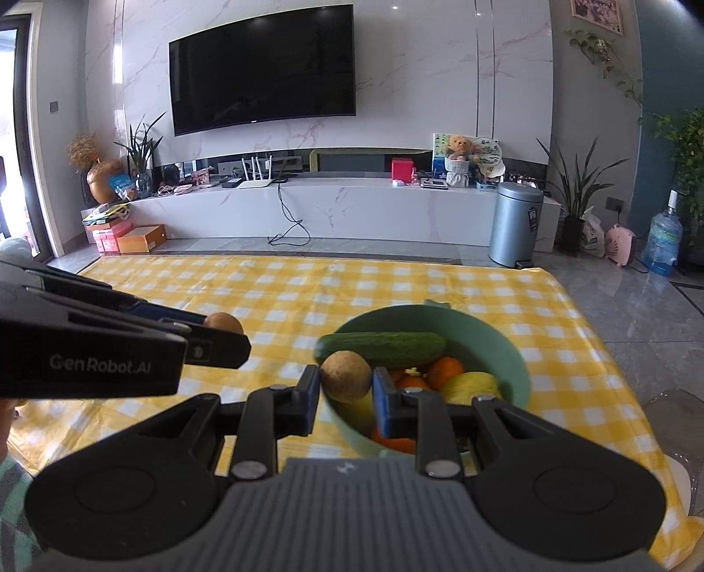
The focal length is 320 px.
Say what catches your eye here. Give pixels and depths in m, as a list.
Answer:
- grey bin (515, 224): 1.438 m
- yellow checked cloth (286, 299): 0.544 m
- cucumber (381, 348): 0.296 m
- white bench (352, 206): 1.776 m
- dark screen (261, 66): 1.539 m

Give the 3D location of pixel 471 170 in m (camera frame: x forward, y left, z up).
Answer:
(1.736, -0.730, 0.736)

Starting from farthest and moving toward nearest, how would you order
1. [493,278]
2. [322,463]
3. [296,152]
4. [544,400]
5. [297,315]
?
[296,152], [493,278], [297,315], [544,400], [322,463]

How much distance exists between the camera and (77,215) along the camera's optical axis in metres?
2.132

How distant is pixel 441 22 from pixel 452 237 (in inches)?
51.59

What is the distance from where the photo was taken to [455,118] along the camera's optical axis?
1.657 metres

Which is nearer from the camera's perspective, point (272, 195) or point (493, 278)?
point (493, 278)

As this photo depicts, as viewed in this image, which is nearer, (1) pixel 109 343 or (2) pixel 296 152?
(1) pixel 109 343

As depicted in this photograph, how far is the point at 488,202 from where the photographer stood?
1.640 m

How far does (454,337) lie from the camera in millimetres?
361

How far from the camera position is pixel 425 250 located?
5.679ft

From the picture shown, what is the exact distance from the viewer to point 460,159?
1672 millimetres

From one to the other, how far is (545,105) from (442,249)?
1164mm

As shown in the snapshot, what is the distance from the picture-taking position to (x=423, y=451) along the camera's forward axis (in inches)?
2.48

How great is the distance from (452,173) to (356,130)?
0.616 m

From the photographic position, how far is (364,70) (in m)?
1.577

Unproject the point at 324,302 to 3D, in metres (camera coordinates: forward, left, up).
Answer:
(0.533, 0.036, -0.010)

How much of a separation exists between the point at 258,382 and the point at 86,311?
318mm
